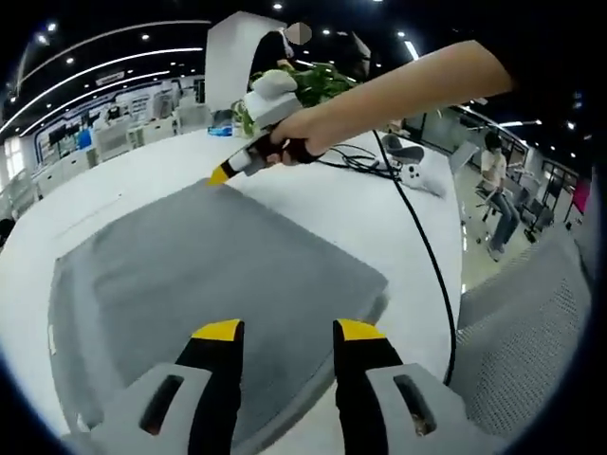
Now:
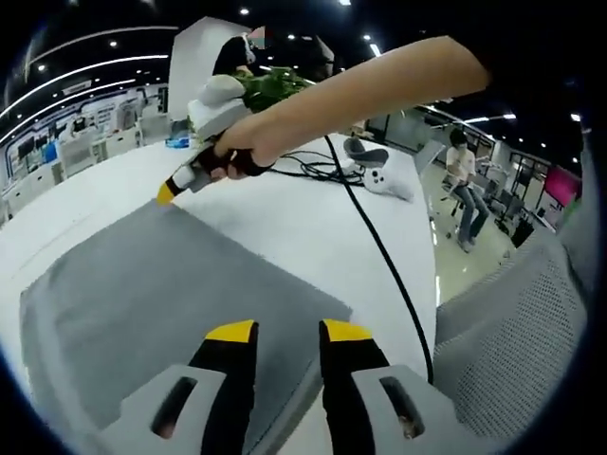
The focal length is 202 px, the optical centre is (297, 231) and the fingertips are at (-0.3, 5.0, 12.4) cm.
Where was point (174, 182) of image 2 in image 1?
[230, 165]
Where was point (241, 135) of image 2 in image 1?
[297, 125]
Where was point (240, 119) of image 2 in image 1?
[295, 112]
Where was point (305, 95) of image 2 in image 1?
[356, 92]
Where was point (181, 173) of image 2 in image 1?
[238, 157]
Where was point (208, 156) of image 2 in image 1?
[264, 143]
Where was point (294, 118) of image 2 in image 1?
[345, 113]
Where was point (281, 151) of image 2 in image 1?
[332, 142]
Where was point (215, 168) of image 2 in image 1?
[271, 154]
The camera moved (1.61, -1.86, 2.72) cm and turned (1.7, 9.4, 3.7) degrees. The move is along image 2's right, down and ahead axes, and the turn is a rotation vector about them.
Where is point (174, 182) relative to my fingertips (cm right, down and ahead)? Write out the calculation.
Same point in image 1: (230, 165)
Lens distortion: too large to triangulate
Estimated depth ≈ 22.6 cm
Right of the camera ≈ -16.3 cm
Down from the camera ≈ -6.5 cm
From the fingertips = (right, down, depth) − fingertips = (-16.3, -6.5, 22.6) − (-0.3, 5.0, 12.4) = (-16.0, -11.5, 10.2) cm
Between the fingers? no
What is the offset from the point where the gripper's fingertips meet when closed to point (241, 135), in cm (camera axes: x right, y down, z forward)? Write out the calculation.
Same point in image 1: (297, 125)
Lens distortion: too large to triangulate
Estimated depth ≈ 19.1 cm
Right of the camera ≈ -6.0 cm
Down from the camera ≈ -10.2 cm
From the fingertips = (right, down, depth) − fingertips = (-6.0, -10.2, 19.1) − (-0.3, 5.0, 12.4) = (-5.7, -15.2, 6.7) cm
Between the fingers? no
